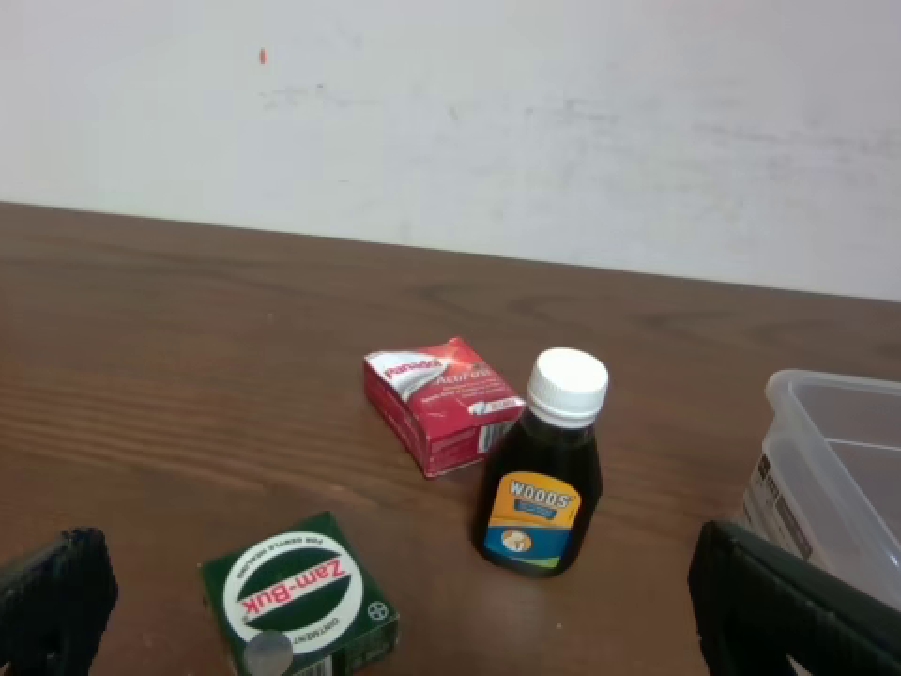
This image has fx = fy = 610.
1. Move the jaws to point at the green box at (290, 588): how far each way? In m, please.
left 0.039 / down 0.127
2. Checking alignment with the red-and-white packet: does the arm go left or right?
right
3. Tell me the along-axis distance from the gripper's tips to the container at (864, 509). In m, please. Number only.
0.086
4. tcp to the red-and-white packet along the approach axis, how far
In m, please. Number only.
0.222
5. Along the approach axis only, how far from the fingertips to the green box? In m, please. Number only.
0.106
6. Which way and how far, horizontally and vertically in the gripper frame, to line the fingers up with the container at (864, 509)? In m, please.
right 0.160 / down 0.068
